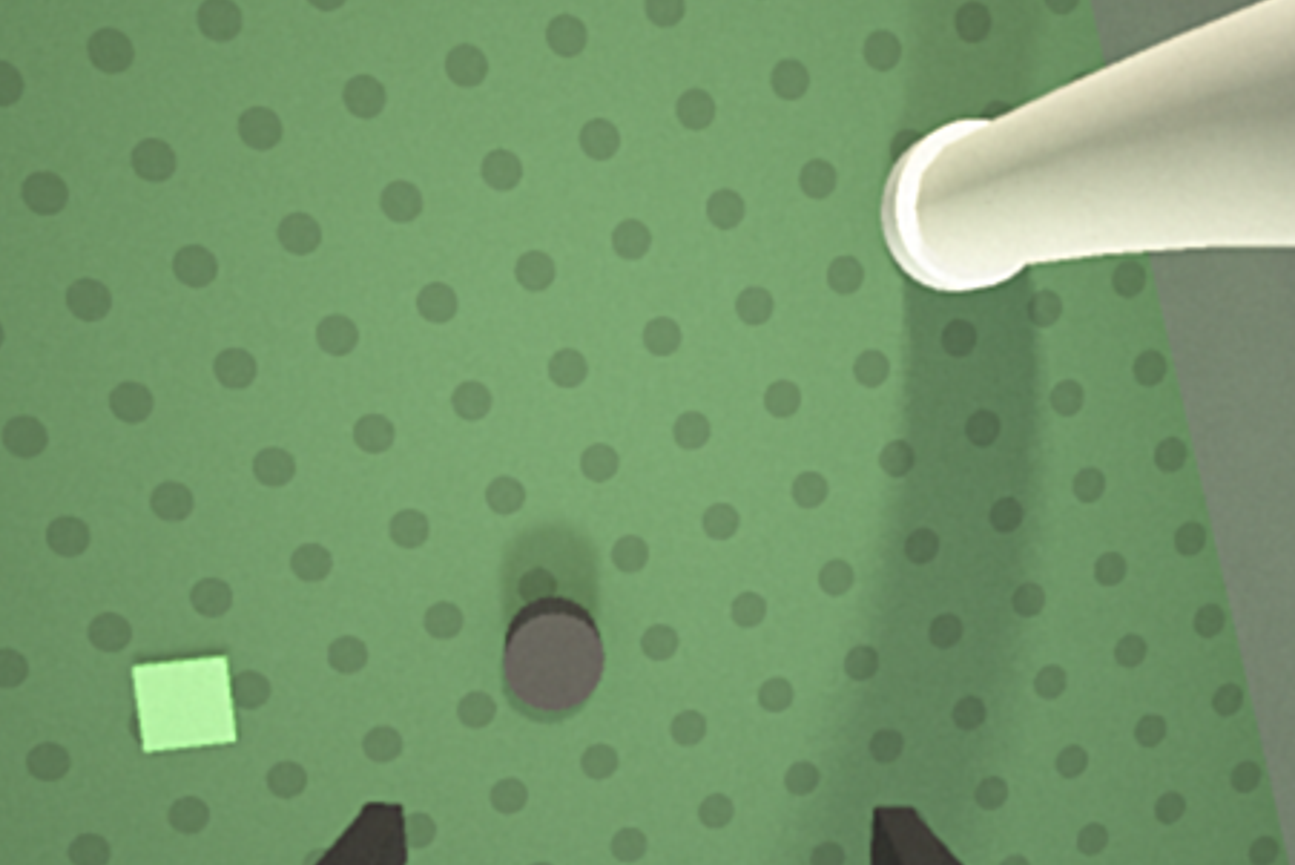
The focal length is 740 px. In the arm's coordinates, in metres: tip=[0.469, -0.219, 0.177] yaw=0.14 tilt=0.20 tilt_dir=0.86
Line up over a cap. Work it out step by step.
Cap: pixel (552, 653)
Where the gripper would land: (562, 542)
Gap right in the image ≈ -0.007 m
Gap up in the image ≈ -0.052 m
Image right, in the arm's axes = (cos(yaw), sin(yaw)) = (cos(0.14), sin(0.14)) = (0.990, 0.140)
Image up, in the arm's axes = (-sin(yaw), cos(yaw)) = (-0.140, 0.990)
Move = gap right × image right + gap up × image up = -0.007 × (0.990, 0.140) + (-0.052) × (-0.140, 0.990) = (0.000, -0.052) m
New position = tip + move = (0.469, -0.219) + (0.000, -0.052) = (0.469, -0.271) m
Length of the move = √(0.000² + (-0.052)²) = 0.052 m
Lined up before moving (within 0.02 m)? 0.052 ≥ 0.02, so no
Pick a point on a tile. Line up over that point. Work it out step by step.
Tile: pixel (185, 702)
Where the gripper would land: (562, 542)
Gap right in the image ≈ -0.206 m
Gap up in the image ≈ -0.078 m
Image right, in the arm's axes = (cos(yaw), sin(yaw)) = (cos(0.14), sin(0.14)) = (0.990, 0.140)
Image up, in the arm's axes = (-sin(yaw), cos(yaw)) = (-0.140, 0.990)
Move = gap right × image right + gap up × image up = -0.206 × (0.990, 0.140) + (-0.078) × (-0.140, 0.990) = (-0.193, -0.106) m
New position = tip + move = (0.469, -0.219) + (-0.193, -0.106) = (0.276, -0.325) m
Length of the move = √((-0.193)² + (-0.106)²) = 0.220 m
Lined up before moving (within 0.02 m)? 0.220 ≥ 0.02, so no
